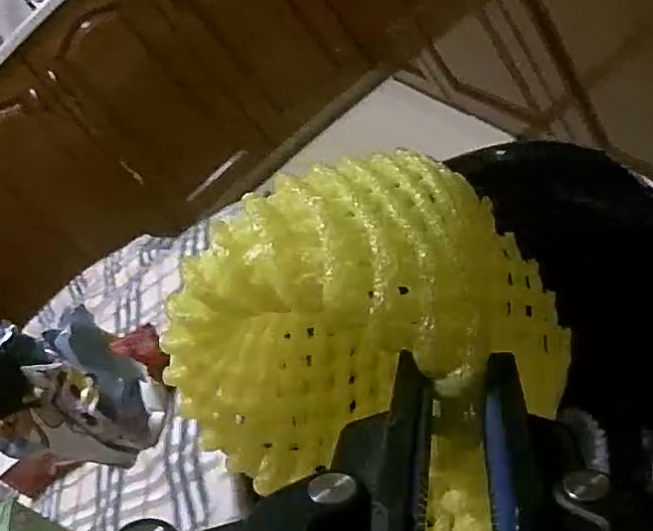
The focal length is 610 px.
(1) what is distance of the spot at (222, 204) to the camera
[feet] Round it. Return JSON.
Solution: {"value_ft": 6}
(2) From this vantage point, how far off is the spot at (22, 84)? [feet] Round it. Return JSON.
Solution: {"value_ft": 5}
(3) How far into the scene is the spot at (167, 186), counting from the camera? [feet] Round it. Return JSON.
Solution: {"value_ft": 5}
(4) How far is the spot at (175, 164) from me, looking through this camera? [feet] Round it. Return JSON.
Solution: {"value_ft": 5}
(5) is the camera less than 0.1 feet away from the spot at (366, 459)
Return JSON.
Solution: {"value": false}
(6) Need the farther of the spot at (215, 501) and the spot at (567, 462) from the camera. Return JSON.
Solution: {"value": "spot at (215, 501)"}
